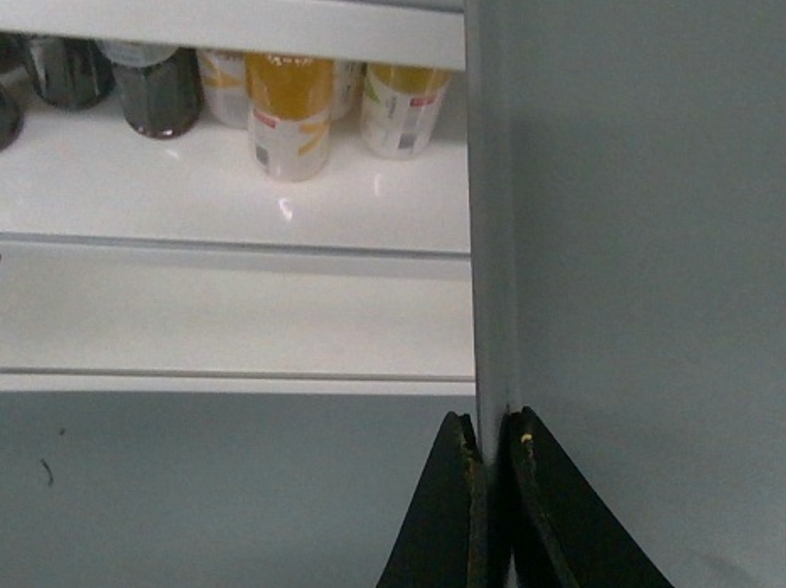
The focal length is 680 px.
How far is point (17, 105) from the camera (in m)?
0.558
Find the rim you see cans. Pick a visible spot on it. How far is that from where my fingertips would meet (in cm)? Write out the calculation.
Where the fingertips would meet: at (484, 435), depth ≈ 10.0 cm
Rim you see cans: at (290, 108), depth ≈ 47.8 cm
Ahead = object depth − fingertip depth = 47.8 − 10.0 = 37.8 cm
Right of the fingertips ≈ -10.3 cm
Down from the fingertips ≈ -14.5 cm
Total distance = √(ahead² + right² + down²) = √(37.8² + (-10.3)² + (-14.5)²) = 41.8 cm
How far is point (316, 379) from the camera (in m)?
0.788
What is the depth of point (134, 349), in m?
0.770
